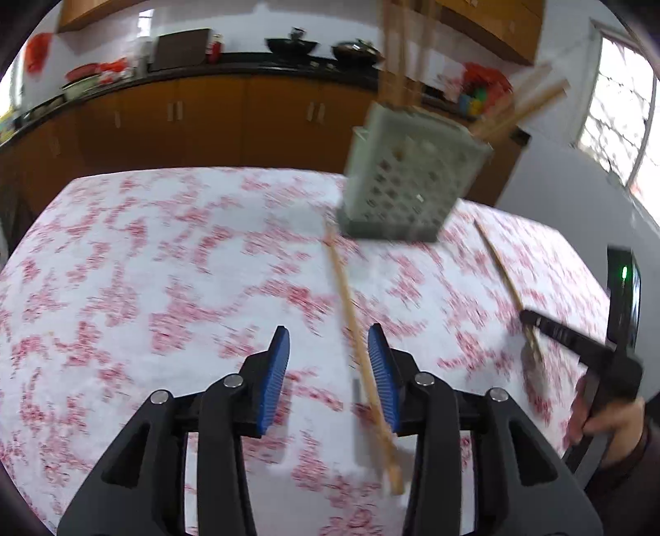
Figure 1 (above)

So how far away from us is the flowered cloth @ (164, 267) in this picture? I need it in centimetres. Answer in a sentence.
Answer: In camera coordinates, the flowered cloth @ (164, 267) has a depth of 19.6cm.
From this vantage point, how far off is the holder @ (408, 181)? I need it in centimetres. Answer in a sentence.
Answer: From the viewpoint of this photo, the holder @ (408, 181) is 23.1cm away.
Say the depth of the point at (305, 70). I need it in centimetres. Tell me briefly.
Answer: The depth of the point at (305, 70) is 99.4cm.
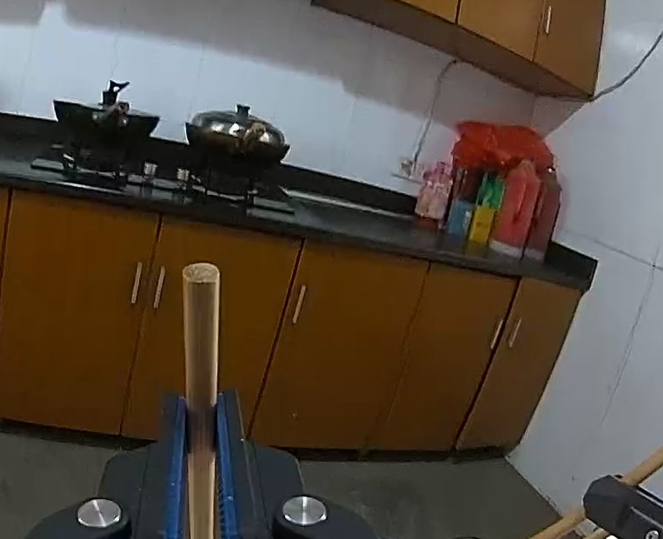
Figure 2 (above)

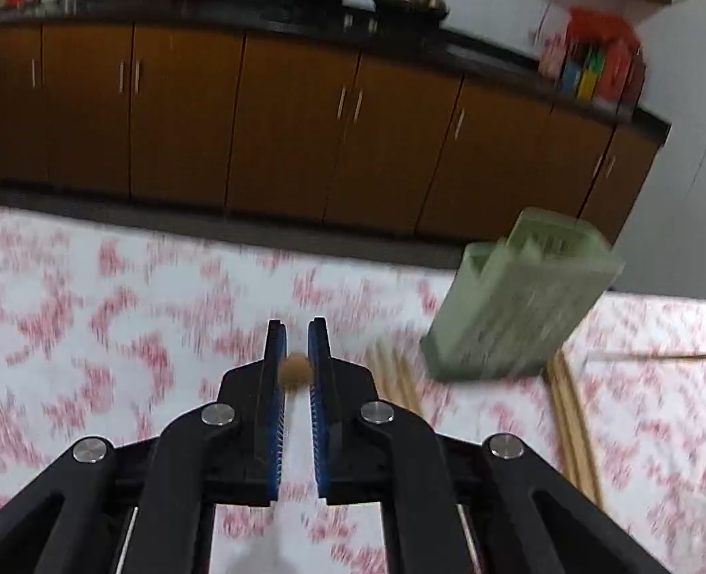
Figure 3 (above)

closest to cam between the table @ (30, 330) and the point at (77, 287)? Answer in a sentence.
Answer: The nearer to the camera, of the table @ (30, 330) and the point at (77, 287), is the table @ (30, 330).
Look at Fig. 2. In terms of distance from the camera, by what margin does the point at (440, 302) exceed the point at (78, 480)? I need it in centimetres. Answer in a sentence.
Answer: The front-to-back separation from the point at (78, 480) back to the point at (440, 302) is 42.2cm.
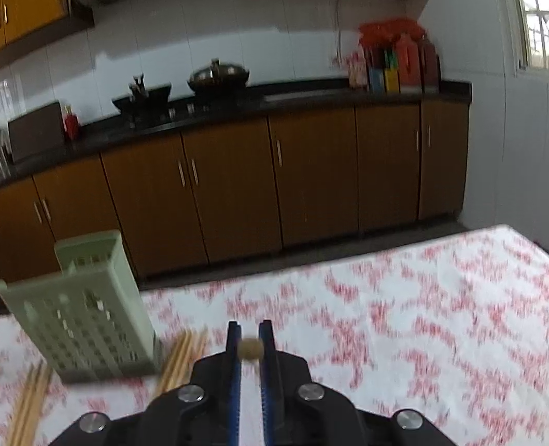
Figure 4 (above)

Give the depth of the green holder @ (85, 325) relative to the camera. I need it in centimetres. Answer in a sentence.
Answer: In camera coordinates, the green holder @ (85, 325) has a depth of 24.7cm.
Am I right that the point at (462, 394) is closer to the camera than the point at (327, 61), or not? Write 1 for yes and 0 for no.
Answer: 1
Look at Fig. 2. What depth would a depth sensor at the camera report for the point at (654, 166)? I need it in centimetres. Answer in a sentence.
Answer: The point at (654, 166) has a depth from the camera of 169.0cm.
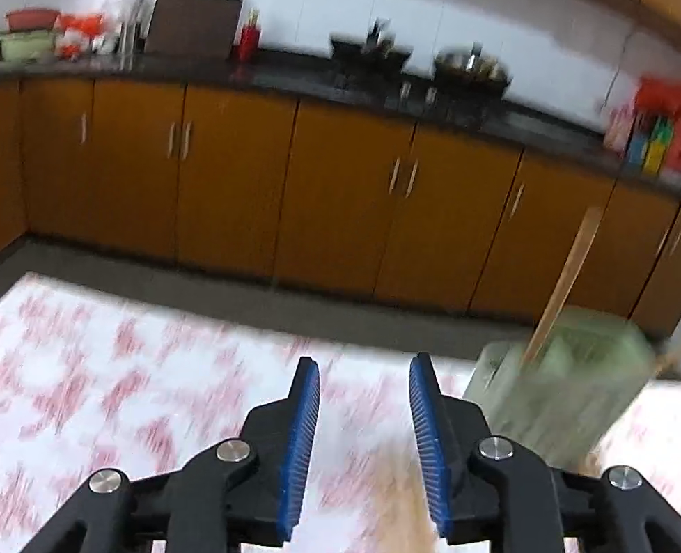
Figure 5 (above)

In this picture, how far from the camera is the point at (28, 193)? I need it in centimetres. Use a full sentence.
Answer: The distance from the camera to the point at (28, 193) comes out to 144.1cm.
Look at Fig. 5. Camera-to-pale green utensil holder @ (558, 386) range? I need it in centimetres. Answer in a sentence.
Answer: The pale green utensil holder @ (558, 386) has a depth from the camera of 25.0cm.
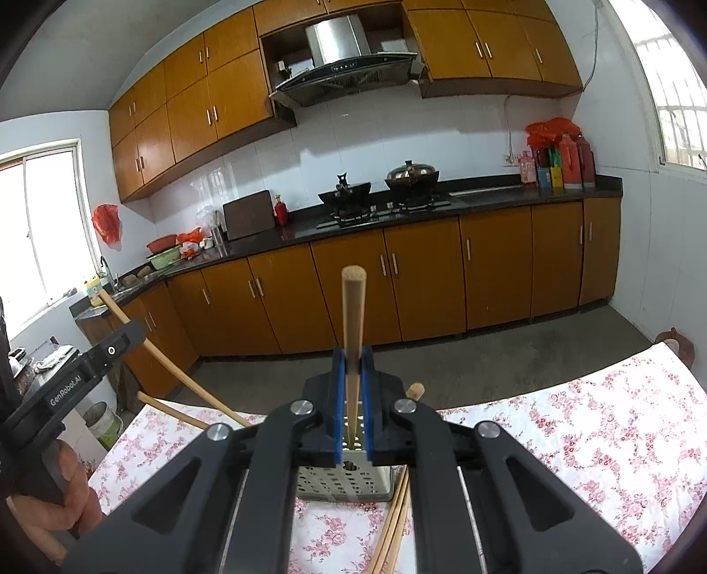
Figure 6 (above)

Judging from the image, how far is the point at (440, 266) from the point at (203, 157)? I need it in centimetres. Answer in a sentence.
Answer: The direct distance between the point at (440, 266) and the point at (203, 157) works out to 177.8cm.
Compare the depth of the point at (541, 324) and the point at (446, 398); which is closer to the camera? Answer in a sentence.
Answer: Of the point at (541, 324) and the point at (446, 398), the camera is closer to the point at (446, 398).
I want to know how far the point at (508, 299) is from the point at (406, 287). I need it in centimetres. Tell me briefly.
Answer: The point at (508, 299) and the point at (406, 287) are 60.4cm apart.
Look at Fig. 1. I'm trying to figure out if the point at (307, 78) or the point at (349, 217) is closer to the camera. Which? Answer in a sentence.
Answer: Measured from the camera, the closer of the point at (307, 78) and the point at (349, 217) is the point at (349, 217).
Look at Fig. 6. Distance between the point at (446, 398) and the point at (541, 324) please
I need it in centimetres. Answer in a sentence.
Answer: Measured in 3D, the distance from the point at (446, 398) to the point at (541, 324) is 82.5cm.
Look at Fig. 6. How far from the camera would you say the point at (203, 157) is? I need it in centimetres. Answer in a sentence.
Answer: From where the picture was taken, the point at (203, 157) is about 160.5cm away.
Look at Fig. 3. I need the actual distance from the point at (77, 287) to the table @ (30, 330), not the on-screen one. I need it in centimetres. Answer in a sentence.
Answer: As the crow flies, the point at (77, 287) to the table @ (30, 330) is 6.6cm.
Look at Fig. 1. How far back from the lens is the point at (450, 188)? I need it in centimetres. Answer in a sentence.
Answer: Along the camera's viewing axis, the point at (450, 188) is 24.4cm out.
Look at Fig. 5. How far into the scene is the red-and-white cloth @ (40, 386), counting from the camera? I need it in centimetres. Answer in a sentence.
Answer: The estimated depth of the red-and-white cloth @ (40, 386) from the camera is 30.7cm.
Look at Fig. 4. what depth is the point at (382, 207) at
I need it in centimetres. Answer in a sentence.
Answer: The estimated depth of the point at (382, 207) from the camera is 164.8cm.
